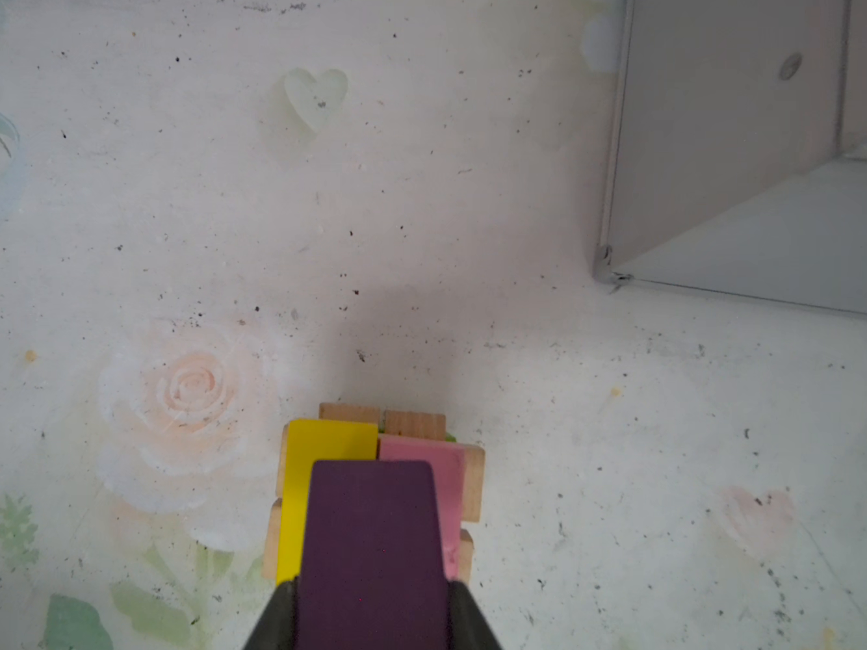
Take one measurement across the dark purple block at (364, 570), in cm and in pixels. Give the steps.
Actual span ~ 2.9 cm
Edge pixels: (301, 569), (443, 572)
Span in the image = sqrt((443 - 301)**2 + (572 - 569)**2) = 142 px
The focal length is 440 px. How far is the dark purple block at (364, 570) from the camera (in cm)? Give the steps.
Depth = focal length * actual span / span in the image = 440 * 2.9 / 142 = 9.0 cm
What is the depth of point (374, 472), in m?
0.103
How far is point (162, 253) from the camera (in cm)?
22.8
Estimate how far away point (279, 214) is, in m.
0.227
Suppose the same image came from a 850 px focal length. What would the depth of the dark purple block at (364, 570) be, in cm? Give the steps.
Depth = focal length * actual span / span in the image = 850 * 2.9 / 142 = 17.4 cm
